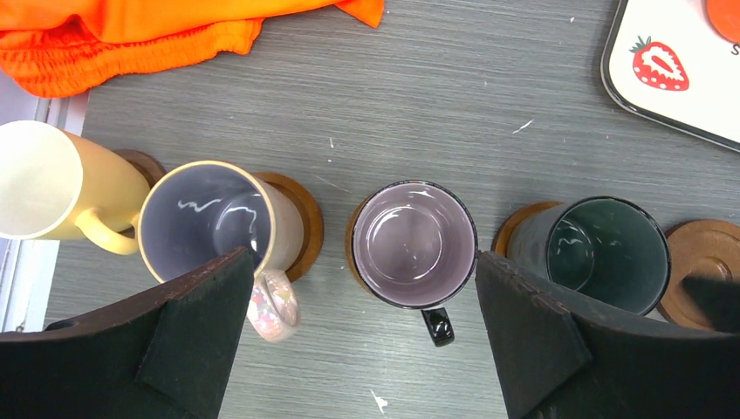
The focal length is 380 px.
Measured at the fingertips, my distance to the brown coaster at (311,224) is two hundred one millimetres.
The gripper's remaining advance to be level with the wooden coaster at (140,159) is one hundred eighty-two millimetres.
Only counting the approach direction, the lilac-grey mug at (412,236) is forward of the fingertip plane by one hundred twenty-three millimetres.
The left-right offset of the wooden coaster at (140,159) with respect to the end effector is two hundred fourteen millimetres left.
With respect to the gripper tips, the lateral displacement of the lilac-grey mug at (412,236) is forty-one millimetres right.
